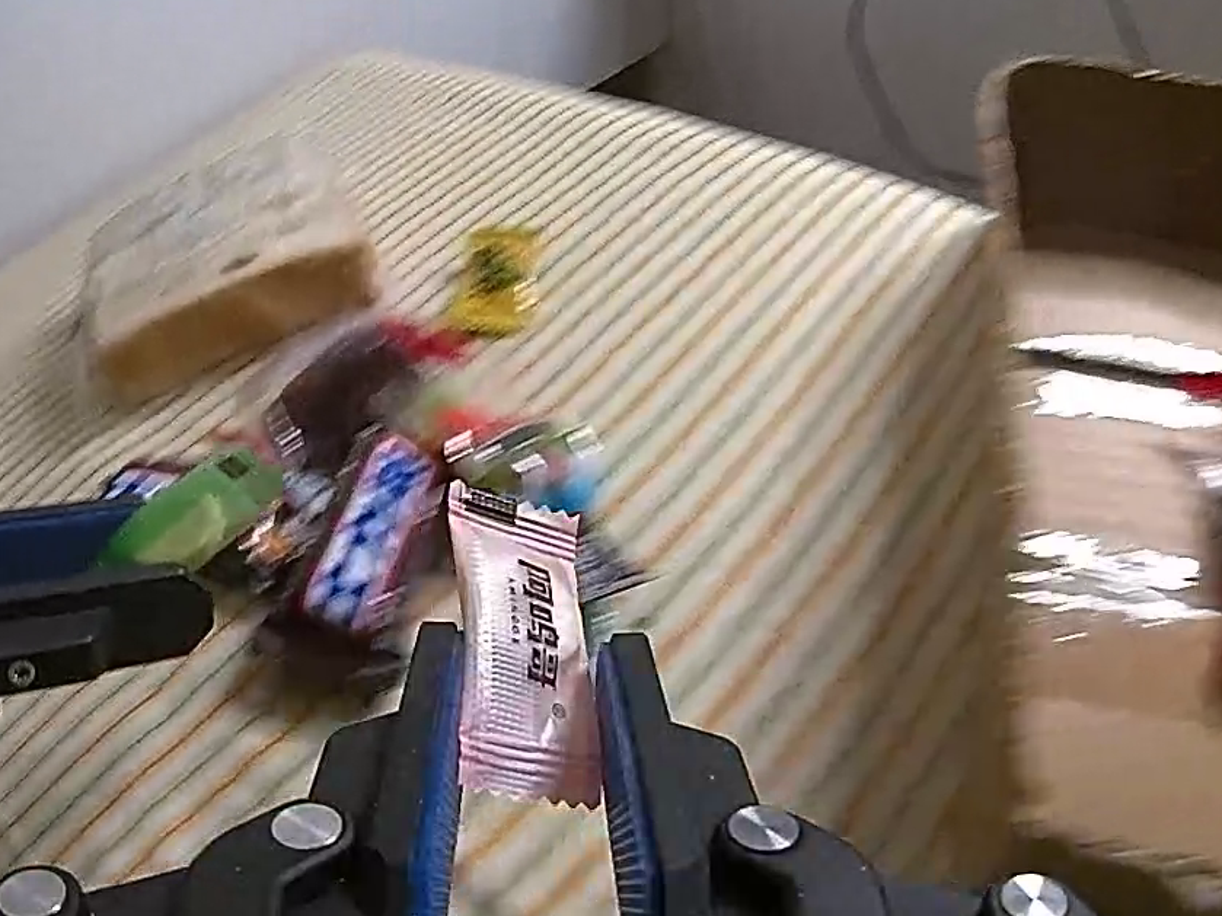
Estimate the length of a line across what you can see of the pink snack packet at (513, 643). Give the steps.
Actual size: about 1.7 cm
Edges: (465, 646), (585, 641)
Apparent size = sqrt((585 - 465)^2 + (646 - 641)^2) = 120 px
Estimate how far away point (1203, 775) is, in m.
0.139
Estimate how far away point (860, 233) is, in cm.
29.6
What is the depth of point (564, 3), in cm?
63.3
